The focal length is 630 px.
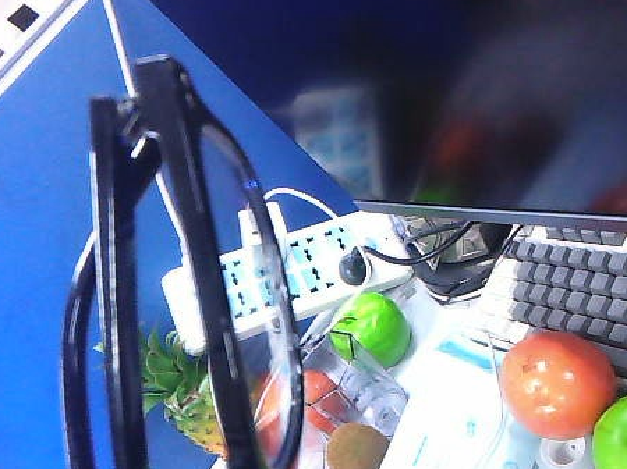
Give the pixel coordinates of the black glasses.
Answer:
(248,324)

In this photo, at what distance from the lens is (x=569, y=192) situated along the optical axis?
0.347m

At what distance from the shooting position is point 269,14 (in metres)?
0.357

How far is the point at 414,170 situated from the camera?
43.2 centimetres

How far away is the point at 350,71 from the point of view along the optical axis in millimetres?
361

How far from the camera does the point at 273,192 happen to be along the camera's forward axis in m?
0.763

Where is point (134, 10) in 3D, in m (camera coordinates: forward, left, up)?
(0.672, 0.183, 0.230)

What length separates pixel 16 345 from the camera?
65.5cm

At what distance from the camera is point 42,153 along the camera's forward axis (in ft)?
2.121

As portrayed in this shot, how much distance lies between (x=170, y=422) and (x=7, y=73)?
38.7 centimetres

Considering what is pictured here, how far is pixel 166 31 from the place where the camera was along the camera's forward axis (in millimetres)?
690

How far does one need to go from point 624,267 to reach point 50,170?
539 millimetres

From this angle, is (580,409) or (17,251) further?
(17,251)

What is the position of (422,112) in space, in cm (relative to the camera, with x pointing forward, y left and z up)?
(35.5, -6.1, 6.9)

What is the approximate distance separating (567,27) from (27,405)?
2.078 feet

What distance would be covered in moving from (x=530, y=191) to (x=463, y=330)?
24.8 centimetres

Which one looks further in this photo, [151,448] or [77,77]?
[151,448]

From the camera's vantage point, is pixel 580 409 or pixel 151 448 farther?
pixel 151 448
